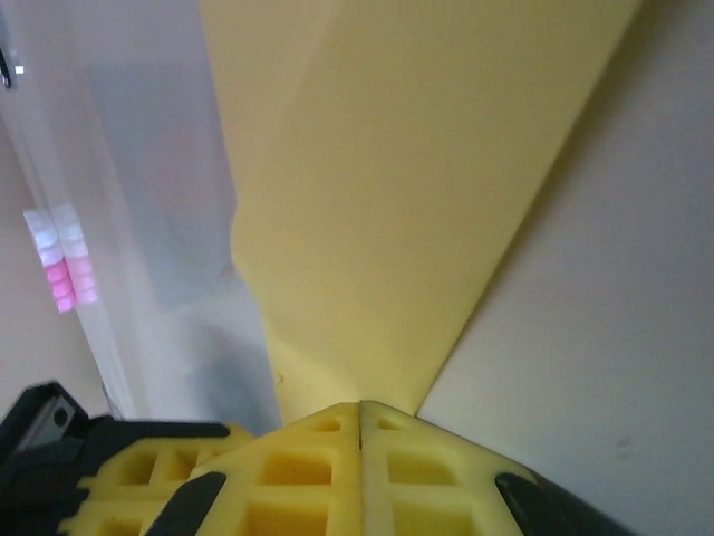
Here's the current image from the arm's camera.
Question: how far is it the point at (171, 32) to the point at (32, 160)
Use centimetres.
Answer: About 46.7 cm.

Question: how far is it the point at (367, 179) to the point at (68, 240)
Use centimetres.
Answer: About 47.1 cm.

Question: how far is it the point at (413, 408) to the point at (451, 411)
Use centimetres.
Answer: About 0.9 cm.

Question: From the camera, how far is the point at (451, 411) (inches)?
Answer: About 2.9 in.

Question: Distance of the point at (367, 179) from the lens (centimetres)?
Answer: About 7.1 cm.

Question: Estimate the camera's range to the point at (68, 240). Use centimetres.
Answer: About 44.1 cm.

